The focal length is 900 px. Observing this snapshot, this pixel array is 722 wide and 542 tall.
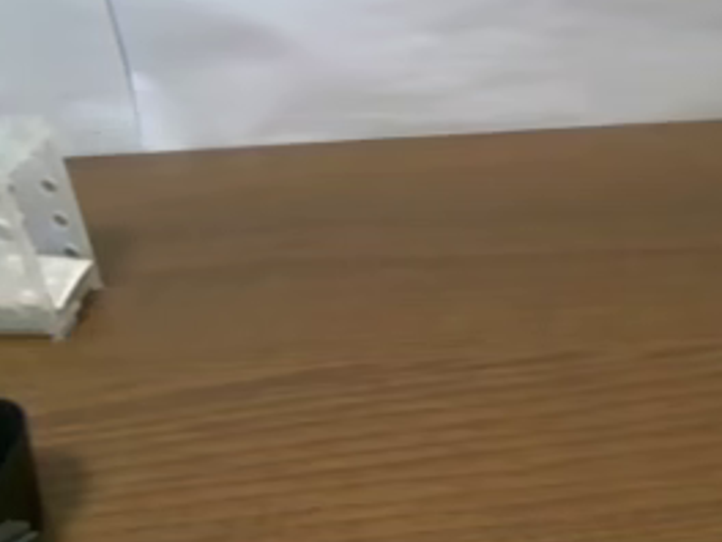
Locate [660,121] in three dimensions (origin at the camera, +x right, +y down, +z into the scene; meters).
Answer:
(0.212, -0.106, 0.615)

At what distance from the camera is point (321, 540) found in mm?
330

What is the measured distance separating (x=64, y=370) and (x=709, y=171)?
15.35 inches

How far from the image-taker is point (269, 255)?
1.690 ft

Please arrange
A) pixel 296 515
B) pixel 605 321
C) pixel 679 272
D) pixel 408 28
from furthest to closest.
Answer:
pixel 408 28 → pixel 679 272 → pixel 605 321 → pixel 296 515

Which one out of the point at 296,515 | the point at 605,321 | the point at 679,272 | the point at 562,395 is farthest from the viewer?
the point at 679,272

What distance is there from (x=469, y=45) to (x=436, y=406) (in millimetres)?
301

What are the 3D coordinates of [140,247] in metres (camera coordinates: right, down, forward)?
(-0.123, -0.013, 0.537)

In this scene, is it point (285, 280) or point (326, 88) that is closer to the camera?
point (285, 280)

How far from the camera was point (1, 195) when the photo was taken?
44.7cm

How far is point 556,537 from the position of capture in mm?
314

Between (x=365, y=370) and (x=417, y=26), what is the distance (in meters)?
0.277

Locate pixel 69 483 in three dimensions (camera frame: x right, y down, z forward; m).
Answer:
(-0.115, 0.085, 0.375)

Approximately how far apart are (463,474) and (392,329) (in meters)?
0.107

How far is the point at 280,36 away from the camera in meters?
0.605

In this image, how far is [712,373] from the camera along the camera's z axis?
0.380 m

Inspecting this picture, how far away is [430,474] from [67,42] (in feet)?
1.347

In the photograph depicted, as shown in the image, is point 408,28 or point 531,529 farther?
point 408,28

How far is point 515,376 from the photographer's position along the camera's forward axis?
1.304 ft

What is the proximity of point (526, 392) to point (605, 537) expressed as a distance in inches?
3.43

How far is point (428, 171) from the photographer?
0.588 meters

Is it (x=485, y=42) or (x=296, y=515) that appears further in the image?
(x=485, y=42)

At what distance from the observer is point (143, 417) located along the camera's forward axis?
0.404m
